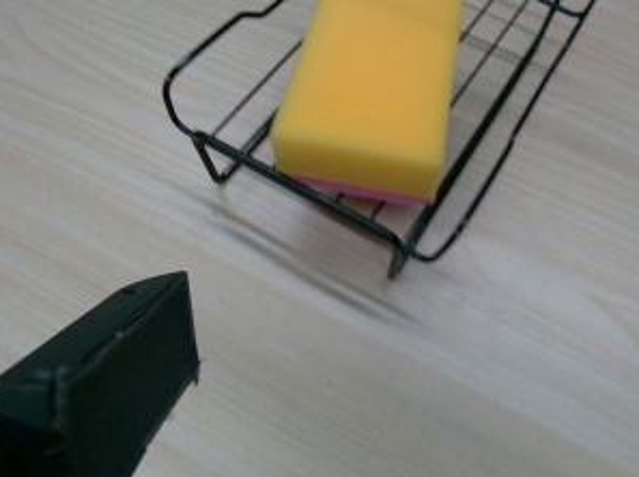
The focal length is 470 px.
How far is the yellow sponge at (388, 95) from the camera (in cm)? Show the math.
Physical size ~ 6.8 cm
Endpoints: (288, 84), (449, 103)
Apparent size = sqrt((449 - 288)**2 + (103 - 84)**2) = 162 px
Depth = focal length * physical size / apparent size = 470 * 6.8 / 162 = 19.7 cm
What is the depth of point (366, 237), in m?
0.243
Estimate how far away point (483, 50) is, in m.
0.307
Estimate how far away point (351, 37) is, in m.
0.210
